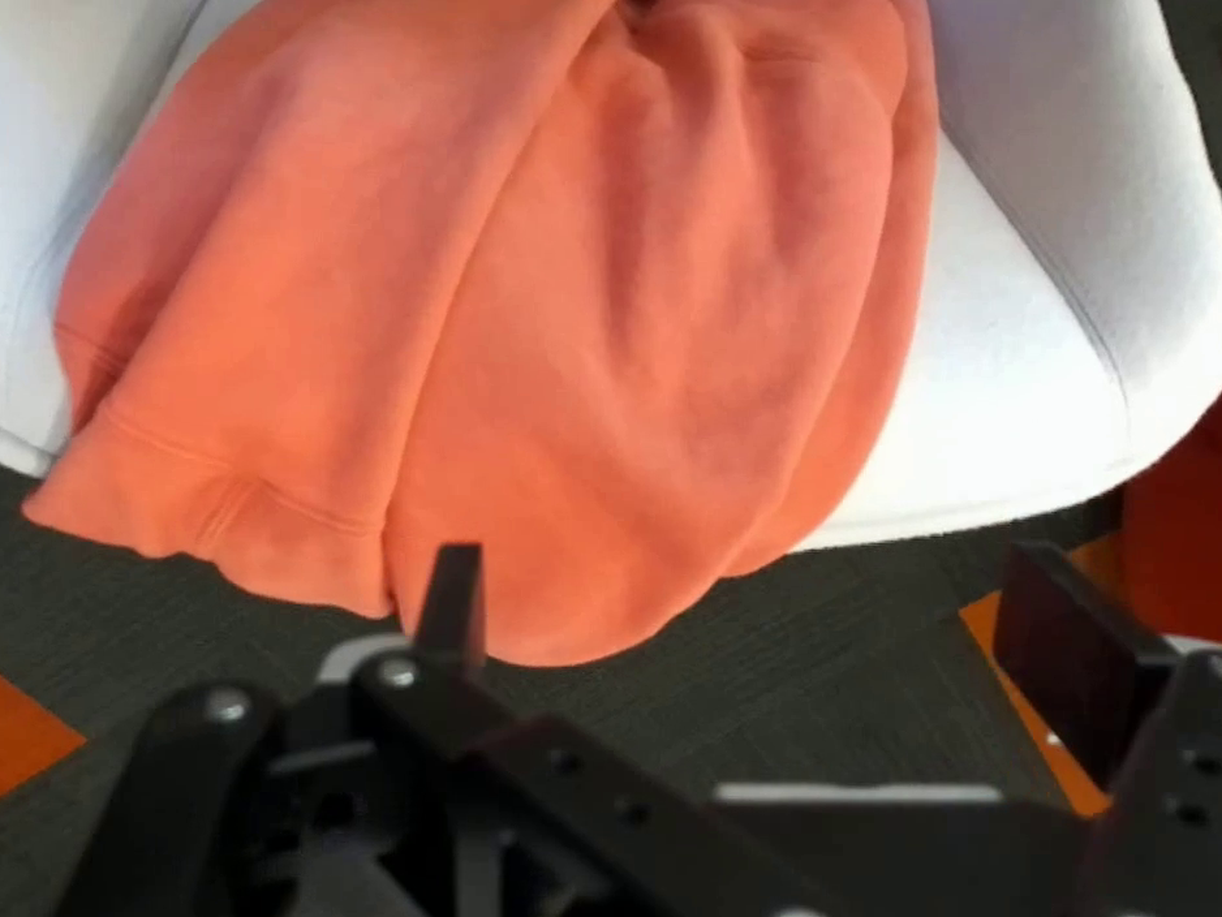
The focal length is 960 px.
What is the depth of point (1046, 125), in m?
0.456
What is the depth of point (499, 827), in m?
0.090
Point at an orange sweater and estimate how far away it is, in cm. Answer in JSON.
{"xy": [495, 278], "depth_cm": 30.0}
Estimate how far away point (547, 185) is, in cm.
31.9
